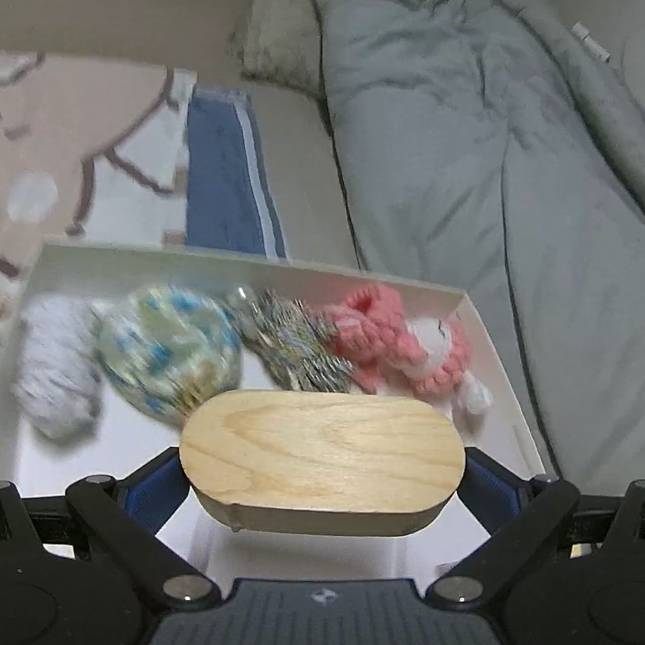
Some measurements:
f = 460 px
how long is the oval wooden block actually, not in the image
Roughly is fine. Answer in a sentence.
Answer: It's about 3 inches long.
Checking: how far is the oval wooden block from my camera right now? Roughly is fine. Tell me briefly.
Answer: 5 inches or so.
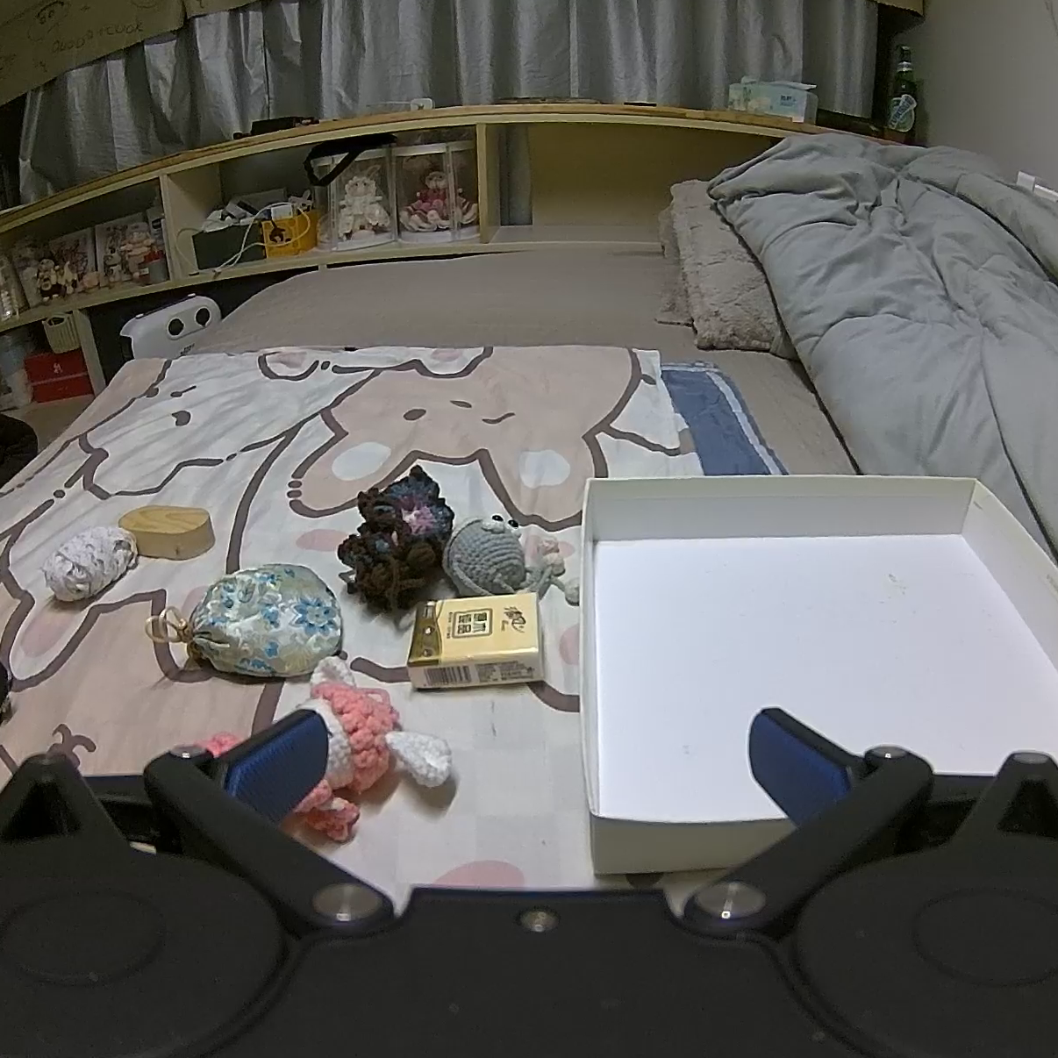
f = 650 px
how long is the dark crochet toy actually, not in the image
Roughly is fine. Answer in a sentence.
Answer: It's about 4 inches long.
Checking: how far is the dark crochet toy from my camera right now? Roughly is fine. Tell me briefly.
Answer: 16 inches or so.
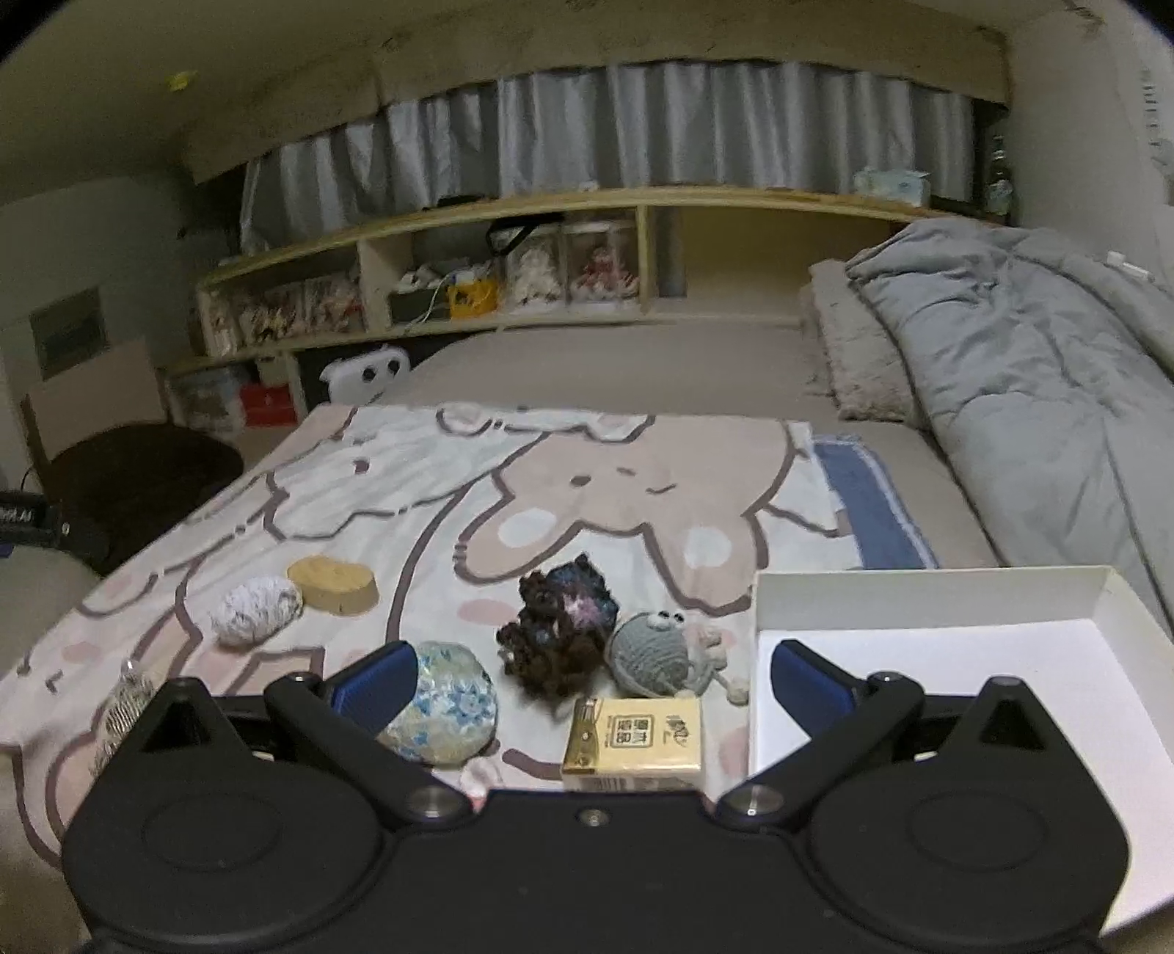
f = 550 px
Checking: how far is the dark crochet toy from my camera right now? Roughly is fine. Tell me briefly.
Answer: 13 inches or so.
